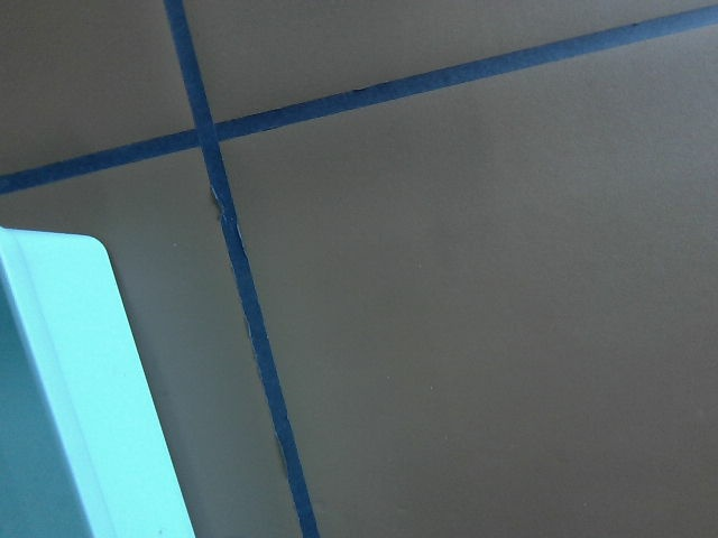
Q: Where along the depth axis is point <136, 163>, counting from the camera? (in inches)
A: Roughly 11.5 inches.
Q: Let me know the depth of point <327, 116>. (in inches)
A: Roughly 11.5 inches.
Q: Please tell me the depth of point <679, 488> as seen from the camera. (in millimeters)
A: Roughly 318 millimeters.
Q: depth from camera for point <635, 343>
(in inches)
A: Roughly 12.2 inches.
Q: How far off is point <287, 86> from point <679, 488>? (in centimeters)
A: Roughly 33.7 centimeters.
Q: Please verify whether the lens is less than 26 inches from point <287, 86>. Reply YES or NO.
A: YES.
